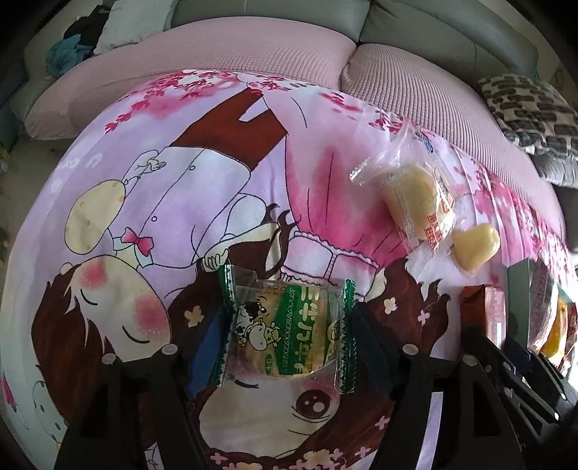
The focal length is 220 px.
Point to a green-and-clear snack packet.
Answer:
(285, 334)

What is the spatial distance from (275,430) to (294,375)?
0.144 feet

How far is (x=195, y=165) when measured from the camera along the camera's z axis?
138 mm

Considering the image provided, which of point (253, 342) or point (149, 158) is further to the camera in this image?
point (149, 158)

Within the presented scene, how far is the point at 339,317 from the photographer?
105 mm

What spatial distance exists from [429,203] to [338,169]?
0.07m

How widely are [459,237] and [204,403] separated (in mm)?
219

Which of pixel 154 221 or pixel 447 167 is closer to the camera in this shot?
pixel 154 221

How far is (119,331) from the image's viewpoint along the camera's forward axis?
99mm

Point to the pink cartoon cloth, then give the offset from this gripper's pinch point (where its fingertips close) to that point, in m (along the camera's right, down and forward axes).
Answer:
(188, 188), offset (-0.065, -0.074, 0.000)

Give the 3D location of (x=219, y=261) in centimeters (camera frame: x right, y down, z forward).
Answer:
(-3.9, 0.7, 12.3)

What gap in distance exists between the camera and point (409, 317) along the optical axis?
0.12 metres

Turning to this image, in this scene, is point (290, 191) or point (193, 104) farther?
point (193, 104)

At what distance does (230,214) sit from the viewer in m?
0.13

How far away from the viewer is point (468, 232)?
0.14 meters

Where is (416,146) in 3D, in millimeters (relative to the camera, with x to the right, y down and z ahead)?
(135, -107, 187)

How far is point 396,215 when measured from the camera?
5.35 inches

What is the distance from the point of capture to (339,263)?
0.13 meters

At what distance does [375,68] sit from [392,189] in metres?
0.37
